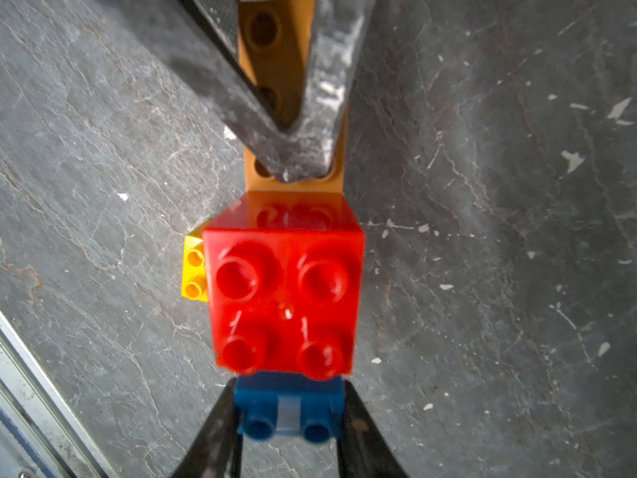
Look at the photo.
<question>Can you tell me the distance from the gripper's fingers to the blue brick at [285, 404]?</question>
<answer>That's about 17 millimeters.</answer>
